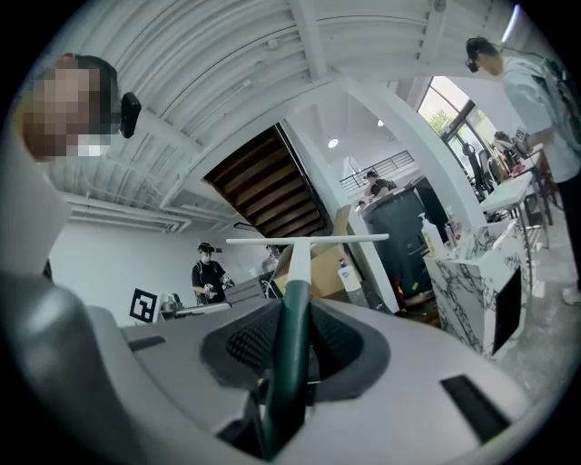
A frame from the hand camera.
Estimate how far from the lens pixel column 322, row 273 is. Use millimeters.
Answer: roughly 856 millimeters
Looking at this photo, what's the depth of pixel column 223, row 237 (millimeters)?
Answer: roughly 3430 millimeters
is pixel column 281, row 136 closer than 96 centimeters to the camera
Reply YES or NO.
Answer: NO
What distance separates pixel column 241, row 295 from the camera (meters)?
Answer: roughly 1.280 meters
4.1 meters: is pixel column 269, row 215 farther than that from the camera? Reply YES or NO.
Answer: NO
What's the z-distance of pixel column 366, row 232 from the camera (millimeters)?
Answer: roughly 1015 millimeters
